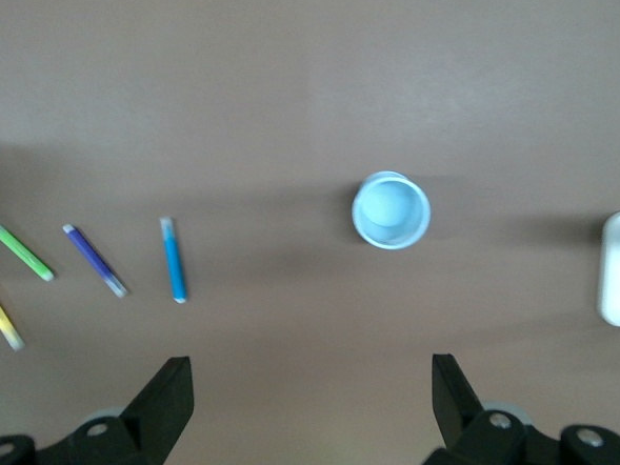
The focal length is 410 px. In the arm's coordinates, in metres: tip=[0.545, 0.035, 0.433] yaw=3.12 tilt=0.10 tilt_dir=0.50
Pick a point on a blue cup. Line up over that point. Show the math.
Blue cup: pixel (392, 207)
Where the gripper would land: (353, 214)
Gap right in the picture ~ 0.051 m
Gap up in the picture ~ -0.002 m
Picture right, in the arm's axes = (cos(yaw), sin(yaw)) = (cos(3.12), sin(3.12)) = (-1.000, 0.022)
Picture up, in the arm's axes = (-sin(yaw), cos(yaw)) = (-0.022, -1.000)
Move = gap right * picture right + gap up * picture up = 0.051 * (-1.000, 0.022) + (-0.002) * (-0.022, -1.000) = (-0.051, 0.003) m
New position = tip + move = (0.545, 0.035) + (-0.051, 0.003) = (0.494, 0.038) m
Length of the move = sqrt((-0.051)**2 + 0.003**2) = 0.051 m
Lined up before moving (within 0.02 m)? 0.051 >= 0.02, so no
